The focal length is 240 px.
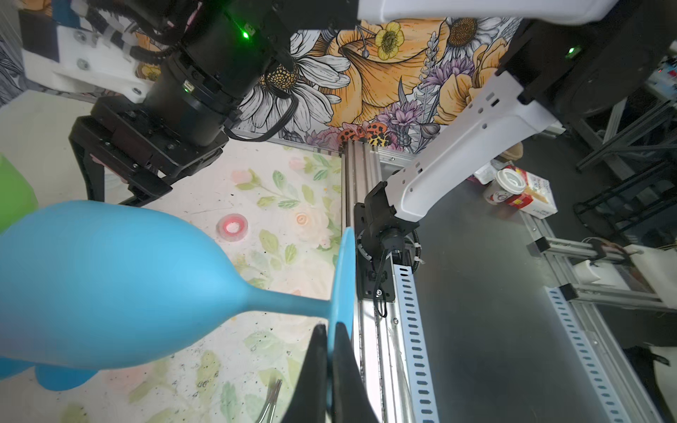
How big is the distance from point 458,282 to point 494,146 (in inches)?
12.79

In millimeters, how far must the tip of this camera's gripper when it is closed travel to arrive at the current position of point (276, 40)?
183

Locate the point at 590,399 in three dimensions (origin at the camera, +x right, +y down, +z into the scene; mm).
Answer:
(465, 325, 425)

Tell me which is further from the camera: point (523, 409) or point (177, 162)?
point (523, 409)

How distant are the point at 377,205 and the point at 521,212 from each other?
56.1 centimetres

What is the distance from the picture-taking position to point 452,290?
18.92 inches

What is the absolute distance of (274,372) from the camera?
0.336 metres

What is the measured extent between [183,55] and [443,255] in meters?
0.543

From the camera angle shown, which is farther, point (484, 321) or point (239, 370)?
point (484, 321)

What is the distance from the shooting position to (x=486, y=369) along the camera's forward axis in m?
0.410

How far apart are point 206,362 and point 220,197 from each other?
0.266m

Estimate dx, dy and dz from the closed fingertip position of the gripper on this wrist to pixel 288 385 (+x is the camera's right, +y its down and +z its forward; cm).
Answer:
(-5.7, 18.7, 23.9)

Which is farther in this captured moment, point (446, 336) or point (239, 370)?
point (446, 336)

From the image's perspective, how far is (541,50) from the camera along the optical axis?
0.700 feet

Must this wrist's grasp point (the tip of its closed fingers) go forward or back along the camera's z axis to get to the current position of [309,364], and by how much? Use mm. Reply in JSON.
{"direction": "back", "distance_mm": 24}

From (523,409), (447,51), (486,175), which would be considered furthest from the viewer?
(486,175)

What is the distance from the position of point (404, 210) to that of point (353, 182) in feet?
0.836

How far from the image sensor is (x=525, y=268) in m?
0.559

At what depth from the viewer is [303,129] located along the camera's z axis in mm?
660

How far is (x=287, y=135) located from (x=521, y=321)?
0.676 metres

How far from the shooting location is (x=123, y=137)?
0.170 m

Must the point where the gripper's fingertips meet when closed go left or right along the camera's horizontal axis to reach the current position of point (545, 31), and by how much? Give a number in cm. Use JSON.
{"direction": "right", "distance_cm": 18.9}

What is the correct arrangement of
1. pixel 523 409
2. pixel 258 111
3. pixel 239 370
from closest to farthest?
pixel 239 370 → pixel 523 409 → pixel 258 111

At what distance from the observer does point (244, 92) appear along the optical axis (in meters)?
0.197

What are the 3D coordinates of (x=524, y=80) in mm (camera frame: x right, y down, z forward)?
(190, -112, 232)

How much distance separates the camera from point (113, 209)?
0.104 meters

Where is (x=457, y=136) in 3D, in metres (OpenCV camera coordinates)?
(0.151, -0.074, 0.281)
